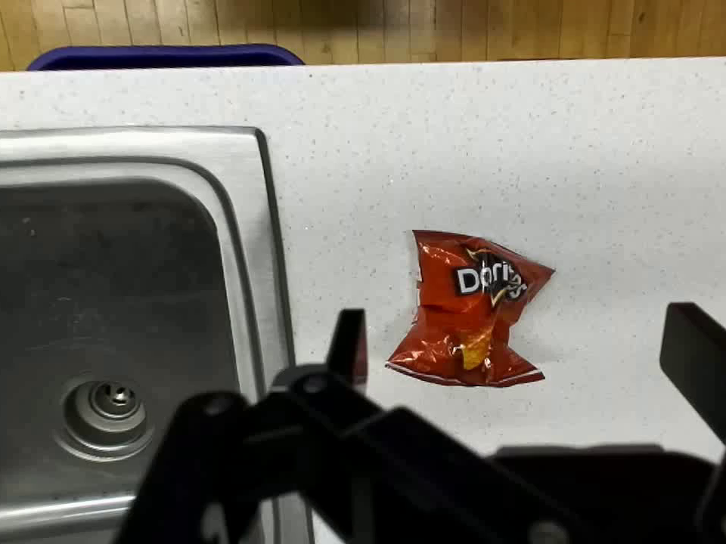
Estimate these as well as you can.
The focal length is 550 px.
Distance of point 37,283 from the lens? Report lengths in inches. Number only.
23.2

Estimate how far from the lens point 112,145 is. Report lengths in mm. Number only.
419

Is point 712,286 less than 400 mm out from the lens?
nope

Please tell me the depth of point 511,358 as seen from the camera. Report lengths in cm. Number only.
44.2

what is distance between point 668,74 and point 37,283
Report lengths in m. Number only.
0.623

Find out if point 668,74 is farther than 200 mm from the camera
yep

